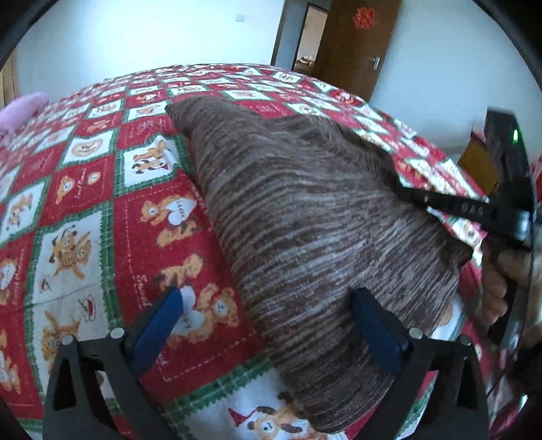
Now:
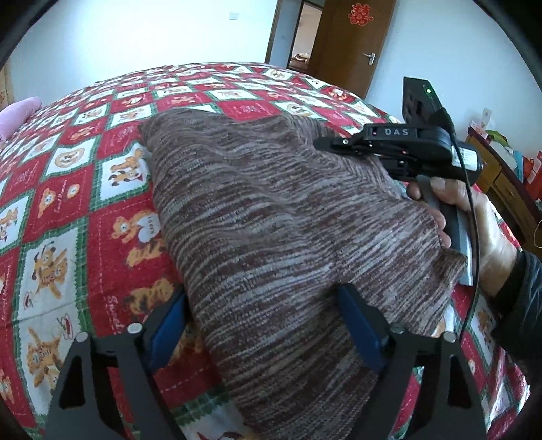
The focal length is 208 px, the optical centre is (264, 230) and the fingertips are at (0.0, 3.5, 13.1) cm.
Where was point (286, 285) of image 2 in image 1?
[331, 261]
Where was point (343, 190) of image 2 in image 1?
[368, 185]
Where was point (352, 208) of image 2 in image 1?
[375, 200]
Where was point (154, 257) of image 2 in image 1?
[186, 237]
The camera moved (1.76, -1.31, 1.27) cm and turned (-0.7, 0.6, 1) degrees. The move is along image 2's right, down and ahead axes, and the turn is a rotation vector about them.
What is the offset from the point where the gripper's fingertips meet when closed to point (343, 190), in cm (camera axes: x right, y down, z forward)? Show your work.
Match in image 1: (368, 185)
Lens distortion: too large to triangulate
Depth ≈ 14.4 cm
Right of the camera ≈ 5.8 cm
Down from the camera ≈ -2.9 cm
Offset = (right, down, depth) - fingertips = (5.8, -2.9, 14.4) - (0.0, 3.5, 13.1) = (5.8, -6.4, 1.3) cm
If I closed now, would that point be between the fingertips? no
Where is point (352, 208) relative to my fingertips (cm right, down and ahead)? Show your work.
Match in image 1: (375, 200)
Lens distortion: too large to triangulate
Depth ≈ 13.4 cm
Right of the camera ≈ 6.1 cm
Down from the camera ≈ -1.5 cm
Offset = (right, down, depth) - fingertips = (6.1, -1.5, 13.4) - (0.0, 3.5, 13.1) = (6.1, -5.0, 0.3) cm
If I closed now, would that point be between the fingertips? no
